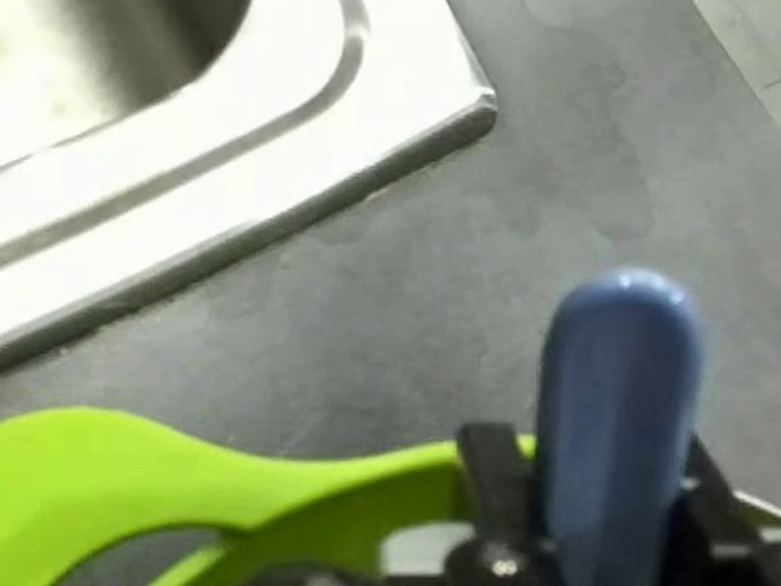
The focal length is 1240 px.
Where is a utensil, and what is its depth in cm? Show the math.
Position in the image: (625, 371)
Opposite edges: (539, 461), (687, 478)
Span in pixels = √((687 - 539)² + (478 - 461)²) = 149 px
Physical span ≈ 1.7 cm
Depth = focal length · physical span / span in pixels = 1240 · 1.7 / 149 = 14.1 cm
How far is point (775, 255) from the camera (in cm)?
30.9
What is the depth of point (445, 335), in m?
0.296
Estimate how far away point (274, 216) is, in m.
0.297
